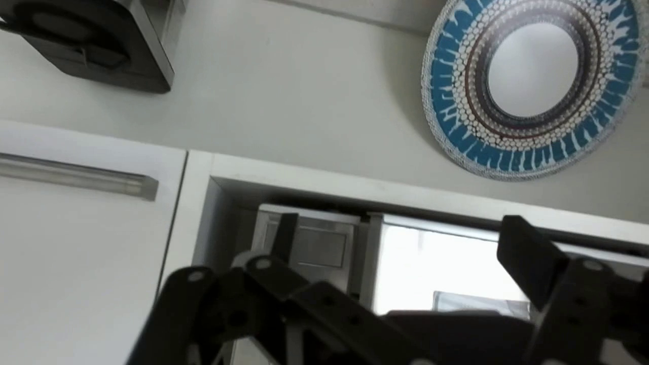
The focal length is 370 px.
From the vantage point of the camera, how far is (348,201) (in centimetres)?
31.9

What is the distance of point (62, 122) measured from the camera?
1.893 ft

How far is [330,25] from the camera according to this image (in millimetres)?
650

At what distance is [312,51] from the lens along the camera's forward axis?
0.640m

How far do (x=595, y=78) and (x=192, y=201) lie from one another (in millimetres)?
698

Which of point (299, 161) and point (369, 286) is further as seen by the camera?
point (299, 161)

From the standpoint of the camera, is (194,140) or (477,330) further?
(194,140)

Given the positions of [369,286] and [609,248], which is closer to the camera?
[369,286]

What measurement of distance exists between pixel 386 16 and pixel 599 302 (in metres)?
0.630

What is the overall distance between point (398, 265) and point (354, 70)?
45.0cm

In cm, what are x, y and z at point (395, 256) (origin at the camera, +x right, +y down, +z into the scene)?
(5.3, 5.5, 28.3)

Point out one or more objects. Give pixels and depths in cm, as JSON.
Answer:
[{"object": "door", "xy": [430, 253], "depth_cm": 29.0}, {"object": "button panel", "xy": [317, 244], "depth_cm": 31.3}]

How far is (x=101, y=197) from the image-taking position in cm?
27.8

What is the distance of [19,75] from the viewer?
22.46 inches

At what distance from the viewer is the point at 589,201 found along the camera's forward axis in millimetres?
717

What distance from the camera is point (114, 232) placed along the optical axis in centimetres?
27.7

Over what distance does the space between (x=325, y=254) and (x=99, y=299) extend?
17.1cm

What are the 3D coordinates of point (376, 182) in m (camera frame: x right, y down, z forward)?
(0.043, -0.001, 0.315)
